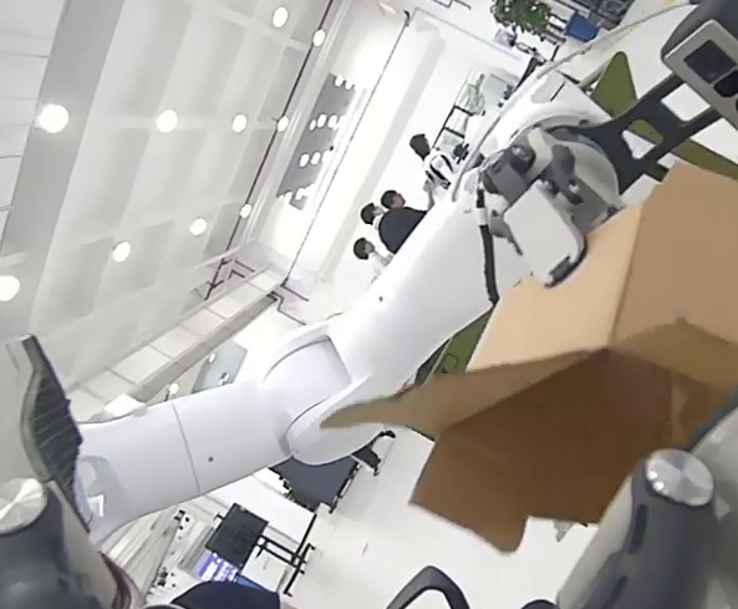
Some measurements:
What's the range from the camera to point <93, 299>, in metres?

5.91

Say whether point <308, 80> is located less than 15 meters from the camera that shot this. Return a boolean.

true

Point <459, 75> is how far from the camera, in metres?

6.28

